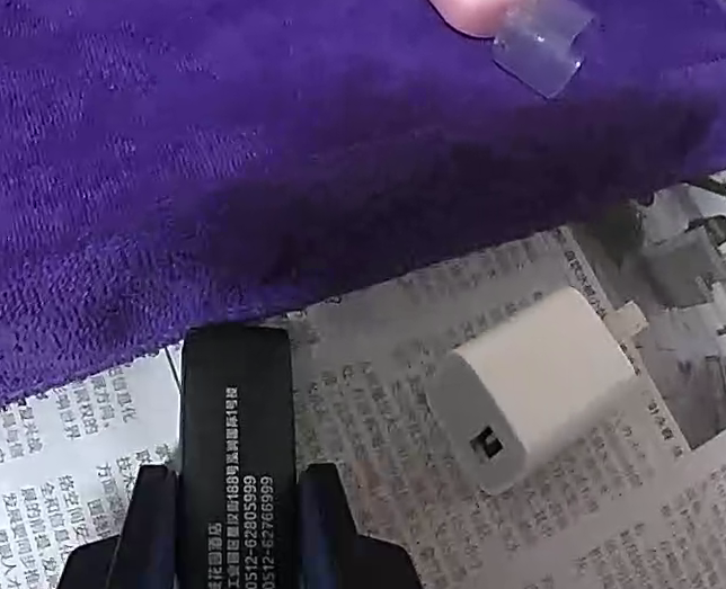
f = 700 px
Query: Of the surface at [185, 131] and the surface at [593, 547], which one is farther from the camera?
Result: the surface at [185, 131]
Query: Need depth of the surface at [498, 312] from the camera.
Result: 150 mm
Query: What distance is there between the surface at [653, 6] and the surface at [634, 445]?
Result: 121 mm
